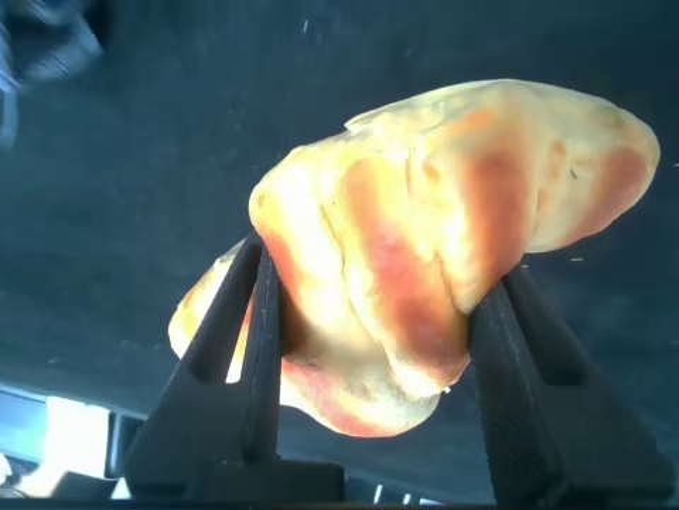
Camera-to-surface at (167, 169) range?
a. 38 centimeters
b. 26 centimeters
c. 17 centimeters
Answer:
c.
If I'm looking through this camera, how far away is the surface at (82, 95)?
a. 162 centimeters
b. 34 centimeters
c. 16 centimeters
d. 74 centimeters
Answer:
c.
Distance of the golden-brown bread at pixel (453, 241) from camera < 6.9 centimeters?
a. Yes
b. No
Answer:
b.
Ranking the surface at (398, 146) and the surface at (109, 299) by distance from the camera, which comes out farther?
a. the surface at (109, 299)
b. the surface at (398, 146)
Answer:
a.
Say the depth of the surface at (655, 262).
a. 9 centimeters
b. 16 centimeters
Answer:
b.
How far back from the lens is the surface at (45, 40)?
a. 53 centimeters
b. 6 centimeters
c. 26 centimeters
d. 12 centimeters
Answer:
d.
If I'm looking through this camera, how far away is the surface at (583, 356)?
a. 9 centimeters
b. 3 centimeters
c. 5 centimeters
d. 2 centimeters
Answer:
a.
